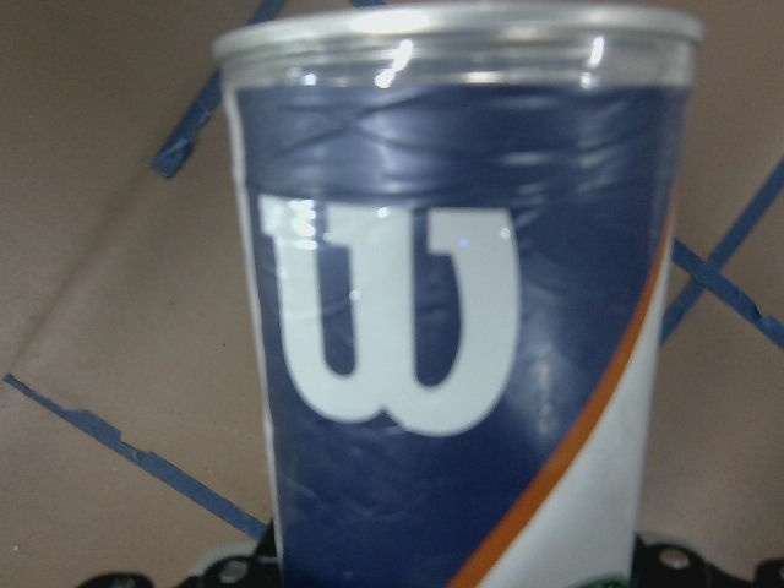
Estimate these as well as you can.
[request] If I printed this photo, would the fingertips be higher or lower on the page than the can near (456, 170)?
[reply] lower
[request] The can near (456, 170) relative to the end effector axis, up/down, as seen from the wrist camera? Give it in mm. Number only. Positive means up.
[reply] +93
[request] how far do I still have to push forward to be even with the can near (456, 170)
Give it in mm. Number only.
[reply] 7
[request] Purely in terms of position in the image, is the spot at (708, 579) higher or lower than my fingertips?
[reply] lower
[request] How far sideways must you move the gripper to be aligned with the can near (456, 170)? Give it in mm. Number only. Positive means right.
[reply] +5
